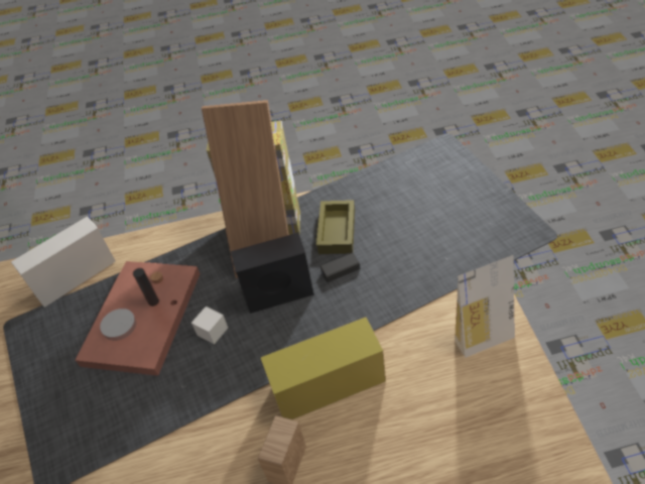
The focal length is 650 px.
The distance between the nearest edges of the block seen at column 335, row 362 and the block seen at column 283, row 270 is 103 millimetres.
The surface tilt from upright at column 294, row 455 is 0 deg.
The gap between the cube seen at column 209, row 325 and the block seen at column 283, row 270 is 32 millimetres.
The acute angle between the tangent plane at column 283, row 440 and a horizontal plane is 1 deg.
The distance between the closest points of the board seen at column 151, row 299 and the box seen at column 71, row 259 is 26 millimetres.
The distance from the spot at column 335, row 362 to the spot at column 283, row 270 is 146 millimetres.
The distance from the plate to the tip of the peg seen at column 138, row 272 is 60 millimetres.
